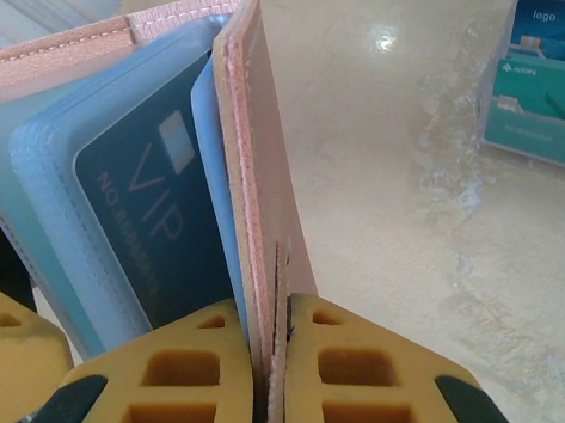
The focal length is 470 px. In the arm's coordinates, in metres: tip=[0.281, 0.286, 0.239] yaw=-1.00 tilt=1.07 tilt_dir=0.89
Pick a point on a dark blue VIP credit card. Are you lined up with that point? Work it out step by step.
Dark blue VIP credit card: pixel (146, 227)
Going straight down, the gripper lands at: (476, 383)
Offset right in the picture ≈ -0.016 m
Offset up in the picture ≈ 0.015 m
Picture right, in the arm's axes = (cos(yaw), sin(yaw)) = (cos(-1.00), sin(-1.00)) = (0.540, -0.841)
Picture up, in the arm's axes = (-sin(yaw), cos(yaw)) = (0.841, 0.540)
Move = offset right × picture right + offset up × picture up = -0.016 × (0.540, -0.841) + 0.015 × (0.841, 0.540) = (0.004, 0.022) m
Target = tip + move = (0.281, 0.286) + (0.004, 0.022) = (0.285, 0.308) m
Length of the move = √(0.004² + 0.022²) = 0.022 m
Lined up (within 0.02 m)? 0.022 ≥ 0.02, so no
